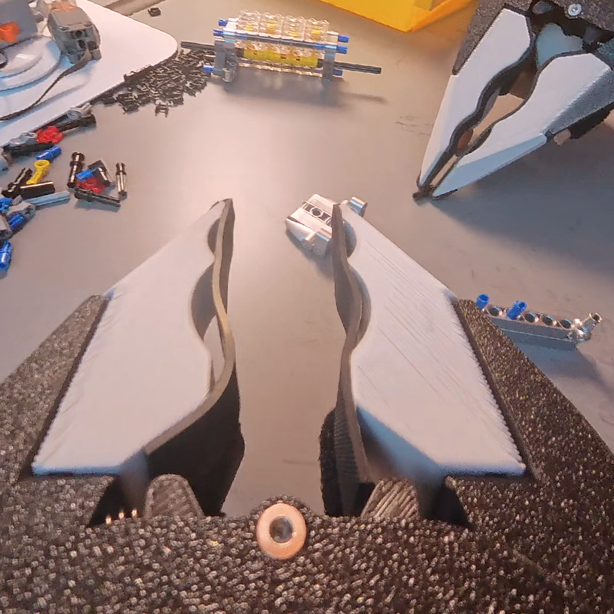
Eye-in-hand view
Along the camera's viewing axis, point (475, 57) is 23.1 cm out.
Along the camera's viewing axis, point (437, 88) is 33.1 cm out.
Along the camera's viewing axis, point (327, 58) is 29.2 cm out.
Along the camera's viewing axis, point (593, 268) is 24.5 cm out.
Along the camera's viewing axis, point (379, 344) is 8.6 cm out.
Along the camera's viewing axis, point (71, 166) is 23.8 cm out.
